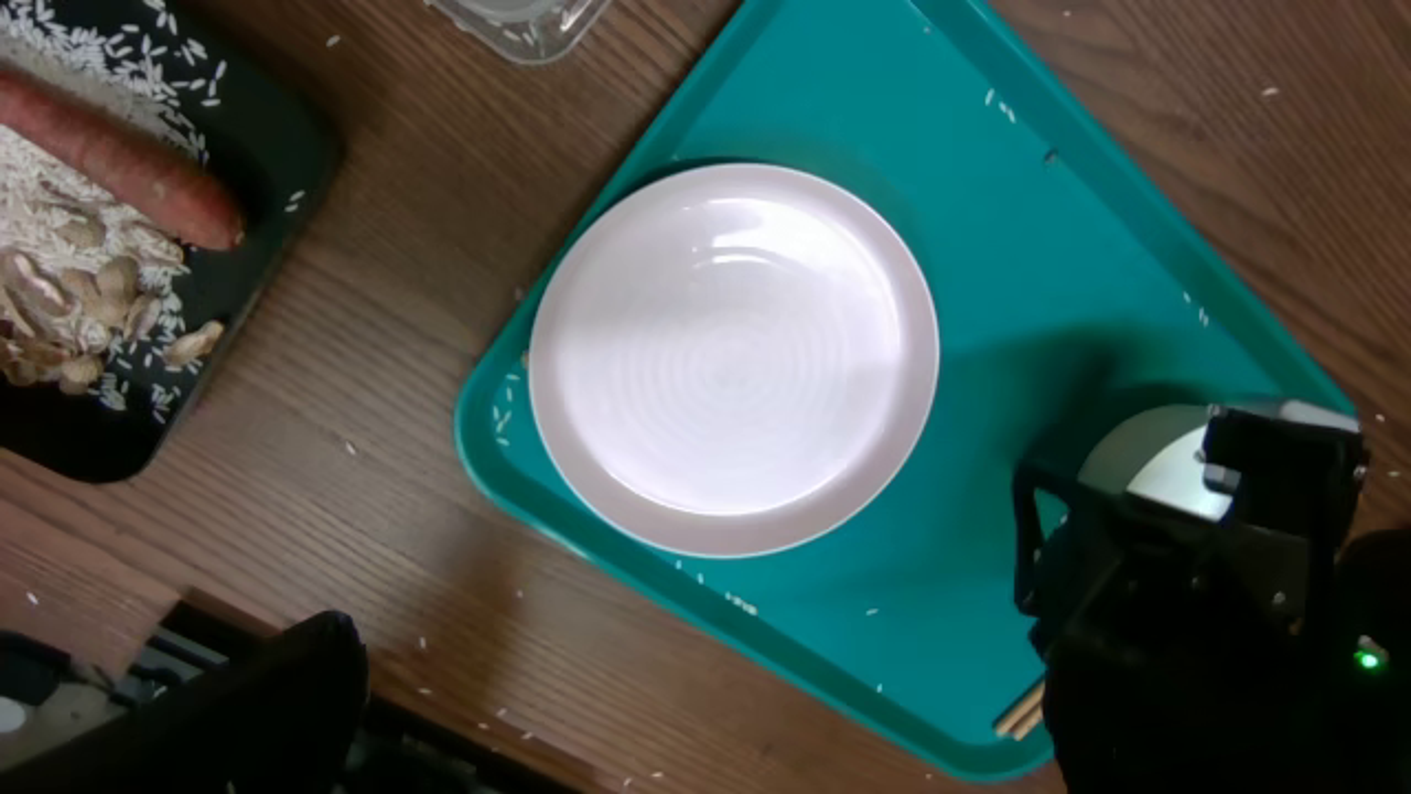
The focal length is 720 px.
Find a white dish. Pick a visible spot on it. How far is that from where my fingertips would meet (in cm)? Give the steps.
Where the fingertips would meet: at (701, 653), depth ≈ 9.5 cm
White dish: at (737, 340), depth ≈ 33.6 cm
Forward = object depth - fingertip depth = 33.6 - 9.5 = 24.1 cm
Right of the fingertips ≈ 1.4 cm
Down from the fingertips ≈ -6.1 cm
Distance = √(forward² + right² + down²) = √(24.1² + 1.4² + (-6.1)²) = 24.9 cm
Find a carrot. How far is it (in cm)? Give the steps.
Location: (139, 168)
Edges: (101, 184), (136, 130)
Size in the image = √((136 - 101)² + (184 - 130)²) = 64 px
Actual size ≈ 2.3 cm
Distance = focal length · actual size / size in the image = 720 · 2.3 / 64 = 25.9 cm
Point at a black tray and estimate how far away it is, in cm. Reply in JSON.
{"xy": [272, 144], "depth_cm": 28.3}
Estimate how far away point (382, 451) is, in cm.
33.8
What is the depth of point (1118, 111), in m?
0.325
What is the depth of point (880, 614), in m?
0.404
